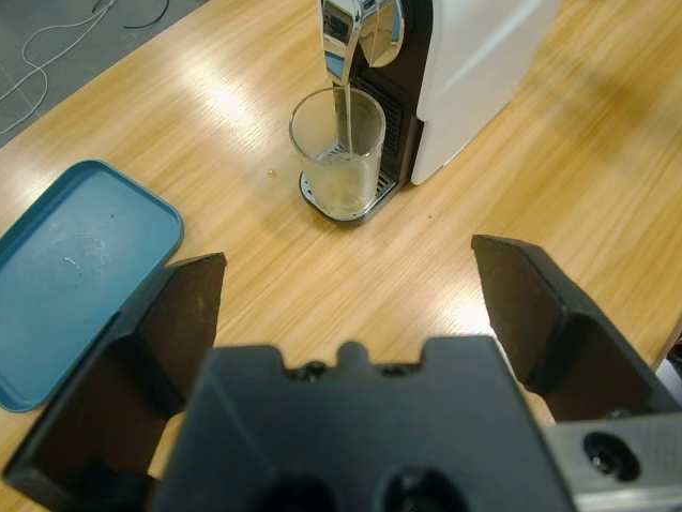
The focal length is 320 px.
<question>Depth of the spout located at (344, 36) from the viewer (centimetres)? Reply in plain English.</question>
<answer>Somewhere near 19.5 cm.</answer>
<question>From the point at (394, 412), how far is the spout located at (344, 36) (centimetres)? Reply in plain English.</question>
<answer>Somewhere around 21.3 cm.</answer>
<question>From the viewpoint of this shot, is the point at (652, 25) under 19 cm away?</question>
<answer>No.</answer>
